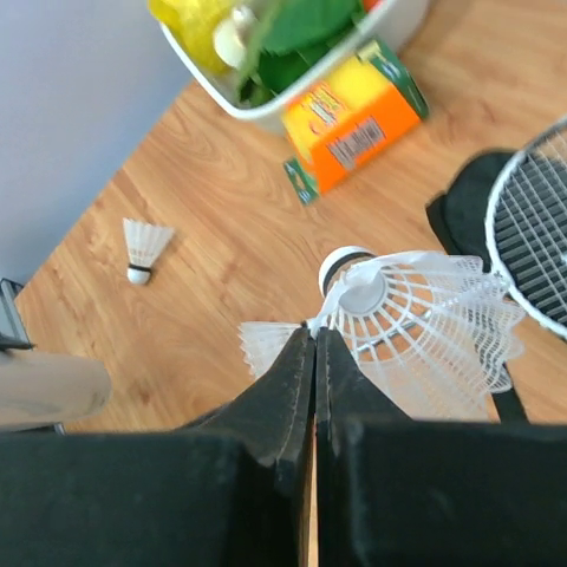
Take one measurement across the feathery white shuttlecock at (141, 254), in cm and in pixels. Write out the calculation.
Physical size ≈ 7.7 cm
Edge pixels: (135, 284), (149, 224)
Size in pixels = √((149 - 135)² + (284 - 224)²) = 62 px
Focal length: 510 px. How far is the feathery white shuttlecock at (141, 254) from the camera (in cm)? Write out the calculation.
Depth = focal length × physical size / size in pixels = 510 × 7.7 / 62 = 63.3 cm
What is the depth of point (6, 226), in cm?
76.9
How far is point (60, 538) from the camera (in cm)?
3.0
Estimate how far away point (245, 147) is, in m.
0.637
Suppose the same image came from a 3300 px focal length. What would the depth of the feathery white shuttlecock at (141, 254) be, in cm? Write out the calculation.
Depth = focal length × physical size / size in pixels = 3300 × 7.7 / 62 = 409.8 cm
